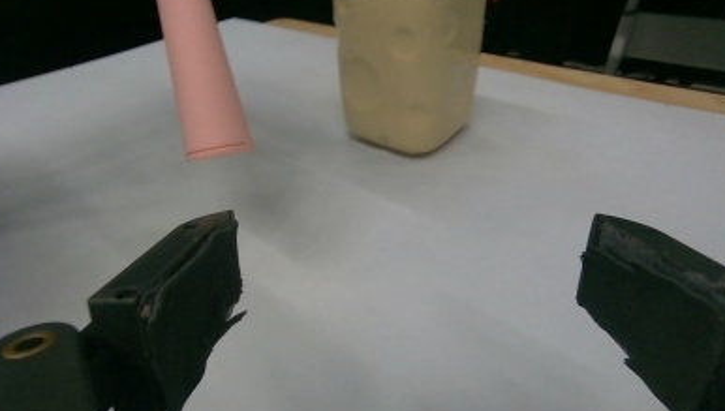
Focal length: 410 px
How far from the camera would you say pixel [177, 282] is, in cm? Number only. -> 6.8
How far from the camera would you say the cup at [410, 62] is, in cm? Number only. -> 25.2
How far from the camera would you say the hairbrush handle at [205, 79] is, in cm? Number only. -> 16.9
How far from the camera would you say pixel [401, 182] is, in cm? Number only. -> 27.7
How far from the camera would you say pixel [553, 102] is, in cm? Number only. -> 36.1
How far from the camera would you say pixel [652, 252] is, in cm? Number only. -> 7.3
